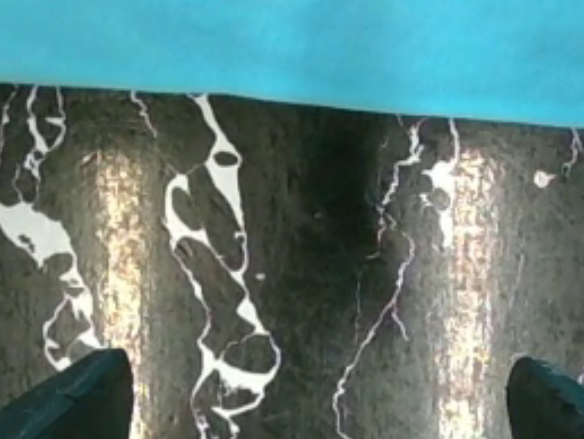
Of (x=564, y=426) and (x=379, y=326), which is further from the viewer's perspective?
(x=379, y=326)

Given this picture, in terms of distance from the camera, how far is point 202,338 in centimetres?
27.8

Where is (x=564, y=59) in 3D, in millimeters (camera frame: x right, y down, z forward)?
(81, -47, 261)

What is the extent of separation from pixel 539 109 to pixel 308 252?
0.269 ft

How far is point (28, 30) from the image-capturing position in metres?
0.267

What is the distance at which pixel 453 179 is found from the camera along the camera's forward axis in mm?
271

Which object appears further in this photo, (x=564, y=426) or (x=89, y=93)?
(x=89, y=93)

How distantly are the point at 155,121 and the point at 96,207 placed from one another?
32 millimetres

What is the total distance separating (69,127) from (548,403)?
18.8 cm

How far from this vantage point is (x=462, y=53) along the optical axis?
0.262 meters

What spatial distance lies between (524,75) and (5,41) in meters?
0.154

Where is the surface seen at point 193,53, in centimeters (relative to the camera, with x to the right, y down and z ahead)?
(-2.9, -4.9, 26.5)

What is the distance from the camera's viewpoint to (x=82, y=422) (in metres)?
0.120

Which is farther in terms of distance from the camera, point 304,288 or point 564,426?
point 304,288

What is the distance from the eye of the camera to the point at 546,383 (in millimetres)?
132

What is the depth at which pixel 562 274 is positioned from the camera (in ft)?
0.893

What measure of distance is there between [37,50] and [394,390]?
15.0cm

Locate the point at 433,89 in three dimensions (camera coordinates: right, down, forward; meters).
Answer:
(0.042, -0.039, 0.263)

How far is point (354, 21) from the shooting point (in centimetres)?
26.3

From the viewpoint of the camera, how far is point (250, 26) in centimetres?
26.4

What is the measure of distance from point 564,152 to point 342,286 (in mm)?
80
